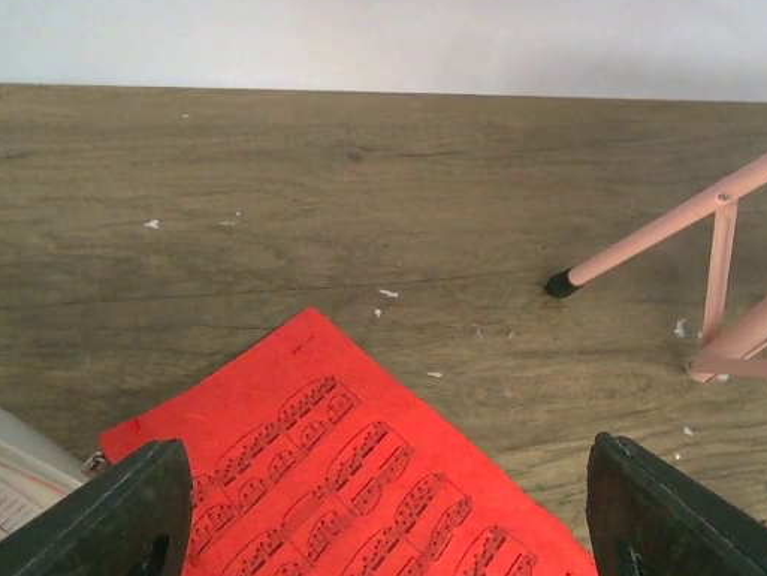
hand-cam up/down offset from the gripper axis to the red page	Down: 199 mm.
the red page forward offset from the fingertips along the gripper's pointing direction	178 mm.
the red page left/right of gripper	Left.
